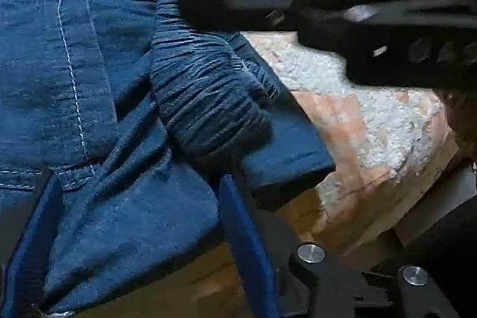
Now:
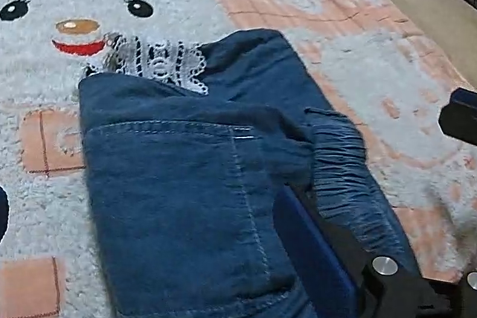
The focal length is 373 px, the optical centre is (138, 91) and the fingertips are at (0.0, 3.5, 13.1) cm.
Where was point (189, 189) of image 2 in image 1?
[2, 45]
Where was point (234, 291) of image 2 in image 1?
[43, 154]
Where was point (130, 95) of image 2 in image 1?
out of view
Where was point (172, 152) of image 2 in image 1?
out of view
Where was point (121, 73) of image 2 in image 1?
out of view
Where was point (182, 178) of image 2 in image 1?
out of view
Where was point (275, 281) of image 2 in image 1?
[92, 146]
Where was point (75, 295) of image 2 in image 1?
out of view
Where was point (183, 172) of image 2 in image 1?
out of view
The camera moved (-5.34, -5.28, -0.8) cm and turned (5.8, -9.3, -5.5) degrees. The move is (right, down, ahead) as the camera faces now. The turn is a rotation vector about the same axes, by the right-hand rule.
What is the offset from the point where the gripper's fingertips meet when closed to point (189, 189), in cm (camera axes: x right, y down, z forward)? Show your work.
Match in image 1: (2, 45)
Lens distortion: small
Without the rotation = (2, 45) rotated by (-5.8, 9.3, 5.5) degrees = (71, 75)
Parallax in x = 71 - 189 = -118 px
Pixels from centre = 71 - 138 = -67 px
Depth = (focal length · move right - pixels from centre · move ahead) / parallax = (373 · (-5.34) - (-67) · (-0.8)) / (-118) = (-1991.82 - 53.6) / (-118) = -2045.42 / (-118) = 17.3 cm
Right of the camera ≈ 2.5 cm
Down from the camera ≈ 4.7 cm
From the fingertips = (right, down, depth) - fingertips = (2.5, 4.7, 17.3) - (0.0, 3.5, 13.1) = (2.5, 1.2, 4.2) cm
Between the fingers? no
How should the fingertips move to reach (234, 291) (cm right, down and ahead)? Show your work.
Match in image 1: (43, 154)
Lens distortion: too large to triangulate
Depth by eye ≈ 13.4 cm
Right of the camera ≈ 4.0 cm
Down from the camera ≈ 8.2 cm
From the fingertips = (right, down, depth) - fingertips = (4.0, 8.2, 13.4) - (0.0, 3.5, 13.1) = (4.0, 4.7, 0.3) cm
Between the fingers? no
